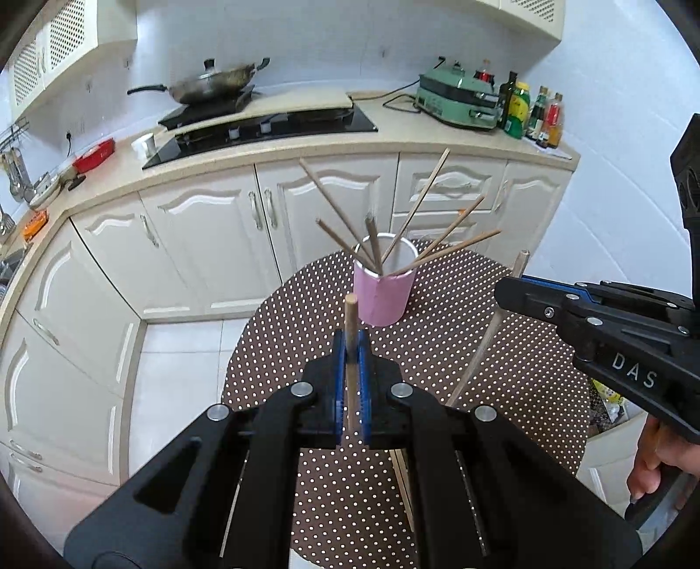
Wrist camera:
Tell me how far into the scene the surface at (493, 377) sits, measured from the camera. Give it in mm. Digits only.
320
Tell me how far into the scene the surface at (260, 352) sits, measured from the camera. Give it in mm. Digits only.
349
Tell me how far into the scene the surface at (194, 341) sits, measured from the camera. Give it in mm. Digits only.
1079
